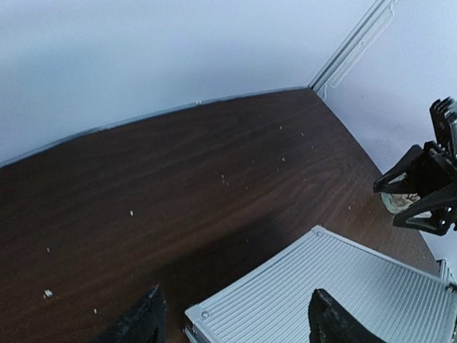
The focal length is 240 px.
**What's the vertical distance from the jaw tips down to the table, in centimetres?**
17.9

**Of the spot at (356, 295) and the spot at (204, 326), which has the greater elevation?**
spot at (356, 295)

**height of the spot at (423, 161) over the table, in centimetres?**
20.8

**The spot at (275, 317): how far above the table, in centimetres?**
8.3

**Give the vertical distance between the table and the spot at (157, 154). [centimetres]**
0.0

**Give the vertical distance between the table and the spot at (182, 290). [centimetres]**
0.0

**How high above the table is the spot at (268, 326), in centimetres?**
8.3

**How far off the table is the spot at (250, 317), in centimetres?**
7.5

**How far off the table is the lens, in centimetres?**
27.6

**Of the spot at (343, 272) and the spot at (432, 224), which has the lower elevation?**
spot at (343, 272)

